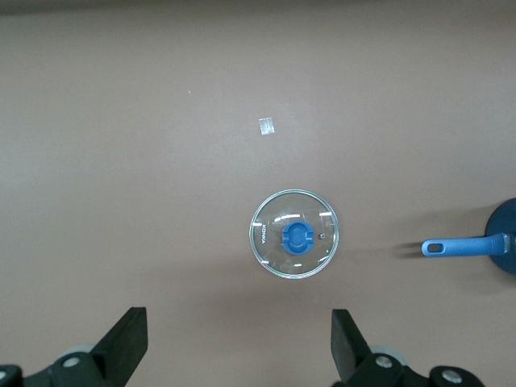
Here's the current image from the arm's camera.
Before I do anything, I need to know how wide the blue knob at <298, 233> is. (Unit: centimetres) 5.5 centimetres.
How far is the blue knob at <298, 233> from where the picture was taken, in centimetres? 56.1 centimetres.
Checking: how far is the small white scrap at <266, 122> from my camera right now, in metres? 0.596 metres.
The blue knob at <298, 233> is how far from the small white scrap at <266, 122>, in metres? 0.217 metres.
